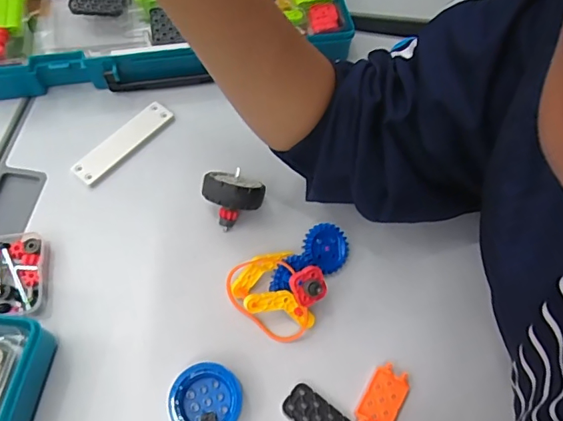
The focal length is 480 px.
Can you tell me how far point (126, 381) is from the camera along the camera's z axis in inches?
13.47

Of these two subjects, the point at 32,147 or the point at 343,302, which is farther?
the point at 32,147

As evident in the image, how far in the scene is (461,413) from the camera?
342 mm

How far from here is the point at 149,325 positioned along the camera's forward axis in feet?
1.186

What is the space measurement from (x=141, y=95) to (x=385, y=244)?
26.5cm

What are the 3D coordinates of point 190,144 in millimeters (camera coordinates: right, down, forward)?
(-83, -61, 434)

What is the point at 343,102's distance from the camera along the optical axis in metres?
0.307

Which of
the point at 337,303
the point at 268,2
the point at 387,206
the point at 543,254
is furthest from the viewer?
the point at 337,303

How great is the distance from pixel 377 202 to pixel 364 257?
7.4 cm

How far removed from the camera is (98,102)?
44.9 cm

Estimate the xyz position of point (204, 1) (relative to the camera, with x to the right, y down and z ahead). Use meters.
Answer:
(-0.040, -0.110, 0.249)

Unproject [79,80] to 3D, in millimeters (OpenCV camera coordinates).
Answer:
(-192, -123, 452)

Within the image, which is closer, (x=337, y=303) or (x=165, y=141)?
(x=337, y=303)

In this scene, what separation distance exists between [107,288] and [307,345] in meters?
0.161

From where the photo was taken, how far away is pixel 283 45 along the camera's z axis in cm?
28.3

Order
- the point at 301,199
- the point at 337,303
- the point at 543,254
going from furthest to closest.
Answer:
1. the point at 301,199
2. the point at 337,303
3. the point at 543,254

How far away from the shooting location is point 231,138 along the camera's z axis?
438 millimetres

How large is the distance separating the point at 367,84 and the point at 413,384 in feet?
0.715

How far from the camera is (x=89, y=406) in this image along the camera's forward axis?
1.091 ft

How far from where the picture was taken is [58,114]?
17.29 inches

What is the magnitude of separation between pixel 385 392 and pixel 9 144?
377mm

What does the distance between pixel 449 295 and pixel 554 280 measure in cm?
14.6

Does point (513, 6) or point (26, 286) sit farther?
point (26, 286)
